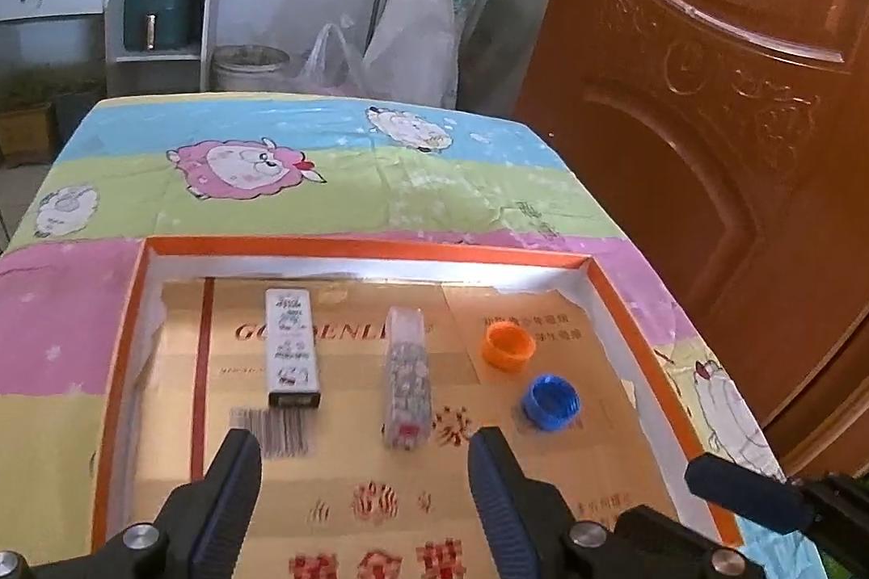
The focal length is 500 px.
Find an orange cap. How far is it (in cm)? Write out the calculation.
Pixel: (508, 346)
Opposite edges: (484, 334), (531, 358)
Apparent size = √((531 - 484)² + (358 - 334)²) = 53 px
True size ≈ 3.1 cm
Distance = focal length · true size / apparent size = 500 · 3.1 / 53 = 29.2 cm
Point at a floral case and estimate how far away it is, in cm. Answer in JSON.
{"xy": [405, 388], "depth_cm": 23.3}
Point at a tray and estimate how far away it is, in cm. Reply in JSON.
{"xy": [120, 392], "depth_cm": 20.6}
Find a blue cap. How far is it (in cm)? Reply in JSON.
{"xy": [550, 401], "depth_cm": 26.1}
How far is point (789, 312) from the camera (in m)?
0.452
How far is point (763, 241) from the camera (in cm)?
48.6
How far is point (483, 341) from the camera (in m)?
0.289
